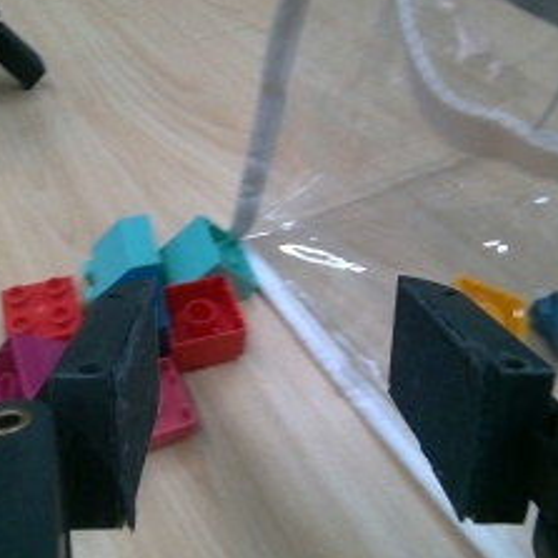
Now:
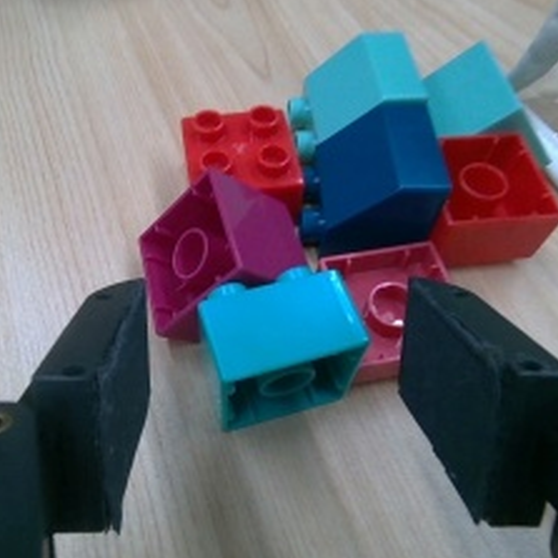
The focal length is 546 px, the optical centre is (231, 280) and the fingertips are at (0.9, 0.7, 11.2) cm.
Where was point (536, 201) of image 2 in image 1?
[232, 320]
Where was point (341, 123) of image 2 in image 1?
[109, 282]
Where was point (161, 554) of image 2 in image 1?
out of view
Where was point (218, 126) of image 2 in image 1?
[23, 296]
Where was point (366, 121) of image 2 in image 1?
[121, 281]
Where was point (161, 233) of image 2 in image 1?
out of view
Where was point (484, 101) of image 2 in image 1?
[199, 257]
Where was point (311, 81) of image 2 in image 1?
[96, 249]
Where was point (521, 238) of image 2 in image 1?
[228, 345]
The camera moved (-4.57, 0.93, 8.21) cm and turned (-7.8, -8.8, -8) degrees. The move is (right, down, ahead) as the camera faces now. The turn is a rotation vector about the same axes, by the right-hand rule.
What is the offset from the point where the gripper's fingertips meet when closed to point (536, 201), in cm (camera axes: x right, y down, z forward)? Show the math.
In image 1: (232, 320)
Lens distortion: small
With the camera's turn undone = (232, 320) rotated by (7.8, 8.8, 8) degrees = (316, 251)
Parallax in x = 316 - 536 = -220 px
Pixels from centre = 316 - 231 = 85 px
Depth = (focal length * move right - pixels from centre * move ahead) / parallax = (546 * (-4.57) - 85 * 8.21) / (-220) = (-2495.22 - 697.85) / (-220) = -3193.07 / (-220) = 14.5 cm
Right of the camera = (x - centre x) * depth / focal length = (536 - 231) * 14.5 / 546 = 8.1 cm
Down from the camera = (y - centre y) * depth / focal length = (201 - 280) * 14.5 / 546 = -2.1 cm
From the fingertips = (right, down, depth) - fingertips = (8.1, -2.1, 14.5) - (0.9, 0.7, 11.2) = (7.2, -2.8, 3.3) cm
If I closed now, would that point be between the fingertips? no
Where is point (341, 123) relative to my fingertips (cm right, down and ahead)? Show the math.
In image 1: (109, 282)
Lens distortion: small
With the camera's turn undone = (109, 282) rotated by (7.8, 8.8, 8) degrees = (200, 197)
Parallax in x = 200 - 341 = -141 px
Pixels from centre = 200 - 231 = -31 px
Depth = (focal length * move right - pixels from centre * move ahead) / parallax = (546 * (-4.57) - (-31) * 8.21) / (-141) = (-2495.22 - (-254.51)) / (-141) = -2240.71 / (-141) = 15.9 cm
Right of the camera = (x - centre x) * depth / focal length = (341 - 231) * 15.9 / 546 = 3.2 cm
Down from the camera = (y - centre y) * depth / focal length = (123 - 280) * 15.9 / 546 = -4.6 cm
From the fingertips = (right, down, depth) - fingertips = (3.2, -4.6, 15.9) - (0.9, 0.7, 11.2) = (2.3, -5.3, 4.7) cm
If I closed now, would that point be between the fingertips? no
